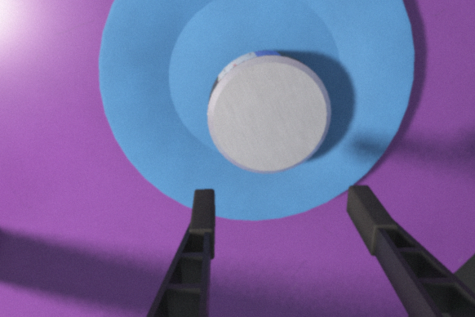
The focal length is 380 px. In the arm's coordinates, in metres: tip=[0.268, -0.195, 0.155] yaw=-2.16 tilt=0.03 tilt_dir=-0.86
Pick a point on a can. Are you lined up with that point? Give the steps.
Can: at (268, 112)
Spot straight below the gripper: (261, 139)
Offset right in the picture ≈ 0.004 m
Offset up in the picture ≈ 0.019 m
Picture right, in the arm's axes = (cos(yaw), sin(yaw)) = (cos(-2.16), sin(-2.16)) = (-0.556, -0.831)
Picture up, in the arm's axes = (-sin(yaw), cos(yaw)) = (0.831, -0.556)
Move = offset right × picture right + offset up × picture up = 0.004 × (-0.556, -0.831) + 0.019 × (0.831, -0.556) = (0.014, -0.014) m
Goal = tip + move = (0.268, -0.195) + (0.014, -0.014) = (0.282, -0.209) m
Distance to move = √(0.014² + (-0.014)²) = 0.01980 m
Lined up (within 0.02 m)? 0.01980 < 0.02, so yes
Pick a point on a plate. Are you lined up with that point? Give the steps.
Plate: at (237, 14)
Spot straight below the gripper: (261, 139)
Offset right in the picture ≈ -0.014 m
Offset up in the picture ≈ 0.082 m
Picture right, in the arm's axes = (cos(yaw), sin(yaw)) = (cos(-2.16), sin(-2.16)) = (-0.556, -0.831)
Picture up, in the arm's axes = (-sin(yaw), cos(yaw)) = (0.831, -0.556)
Move = offset right × picture right + offset up × picture up = -0.014 × (-0.556, -0.831) + 0.082 × (0.831, -0.556) = (0.076, -0.034) m
Goal = tip + move = (0.268, -0.195) + (0.076, -0.034) = (0.344, -0.229) m
Distance to move = √(0.076² + (-0.034)²) = 0.083 m
Lined up (within 0.02 m)? 0.083 ≥ 0.02, so no
